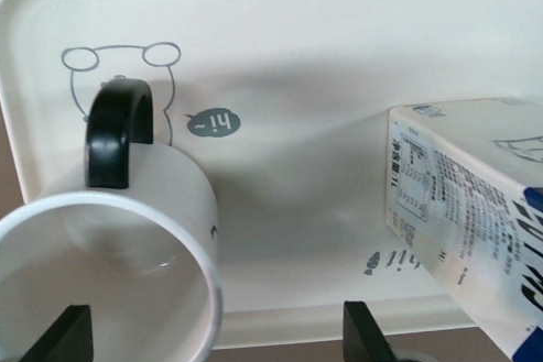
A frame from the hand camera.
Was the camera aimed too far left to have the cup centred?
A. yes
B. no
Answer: B
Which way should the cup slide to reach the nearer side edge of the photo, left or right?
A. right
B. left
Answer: B
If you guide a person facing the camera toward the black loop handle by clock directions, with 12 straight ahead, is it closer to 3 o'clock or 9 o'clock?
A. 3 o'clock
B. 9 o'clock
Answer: A
